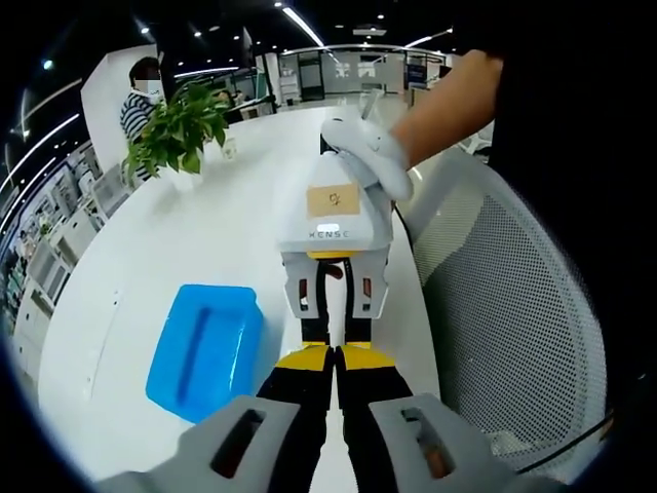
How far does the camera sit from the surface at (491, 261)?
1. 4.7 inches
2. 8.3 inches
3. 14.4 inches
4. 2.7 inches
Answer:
2
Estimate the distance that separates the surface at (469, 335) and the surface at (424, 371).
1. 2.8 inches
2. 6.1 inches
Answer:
1
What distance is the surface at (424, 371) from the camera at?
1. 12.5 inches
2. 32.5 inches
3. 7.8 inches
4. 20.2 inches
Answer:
3
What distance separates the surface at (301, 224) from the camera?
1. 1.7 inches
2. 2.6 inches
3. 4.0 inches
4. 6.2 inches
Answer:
3
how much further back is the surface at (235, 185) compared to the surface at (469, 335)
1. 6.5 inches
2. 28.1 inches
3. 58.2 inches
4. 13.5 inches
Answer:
4
